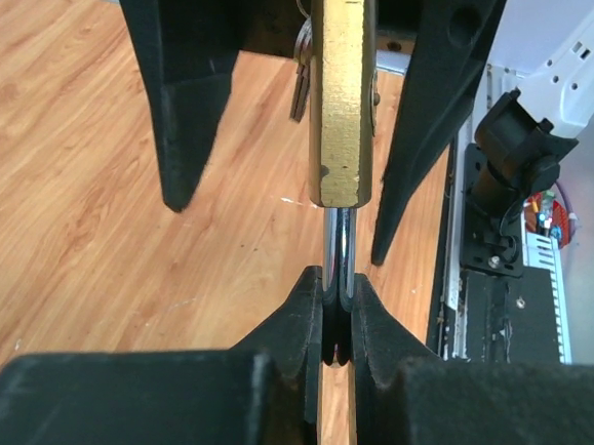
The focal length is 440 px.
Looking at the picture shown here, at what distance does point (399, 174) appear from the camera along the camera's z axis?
0.438 feet

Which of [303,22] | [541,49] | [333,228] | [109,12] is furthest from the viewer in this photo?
[109,12]

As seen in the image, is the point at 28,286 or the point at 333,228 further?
the point at 28,286

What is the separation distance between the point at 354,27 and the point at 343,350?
0.253ft

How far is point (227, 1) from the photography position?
0.558ft

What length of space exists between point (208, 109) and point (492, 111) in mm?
351

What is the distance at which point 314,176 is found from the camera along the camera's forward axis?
95 mm

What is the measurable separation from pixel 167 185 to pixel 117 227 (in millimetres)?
348

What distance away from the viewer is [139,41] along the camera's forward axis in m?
0.144

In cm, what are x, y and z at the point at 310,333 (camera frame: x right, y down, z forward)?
(0.3, 2.2, 8.9)

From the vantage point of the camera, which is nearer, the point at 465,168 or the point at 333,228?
the point at 333,228

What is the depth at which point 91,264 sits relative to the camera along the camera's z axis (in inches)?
17.80

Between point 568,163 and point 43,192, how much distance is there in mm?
657

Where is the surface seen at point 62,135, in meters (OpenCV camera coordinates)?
(-0.277, -0.103, 0.551)

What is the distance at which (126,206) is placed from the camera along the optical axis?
495 millimetres

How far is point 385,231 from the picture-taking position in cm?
14.3

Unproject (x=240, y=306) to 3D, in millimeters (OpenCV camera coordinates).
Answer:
(-53, 81, 434)

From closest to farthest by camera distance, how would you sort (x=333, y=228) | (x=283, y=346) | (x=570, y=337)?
1. (x=283, y=346)
2. (x=333, y=228)
3. (x=570, y=337)

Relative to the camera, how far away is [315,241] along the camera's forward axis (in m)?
0.483

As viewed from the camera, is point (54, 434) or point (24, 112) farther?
point (24, 112)

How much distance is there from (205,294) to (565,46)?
404 mm

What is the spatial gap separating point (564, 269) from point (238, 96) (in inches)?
18.31

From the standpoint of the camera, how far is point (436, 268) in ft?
1.549
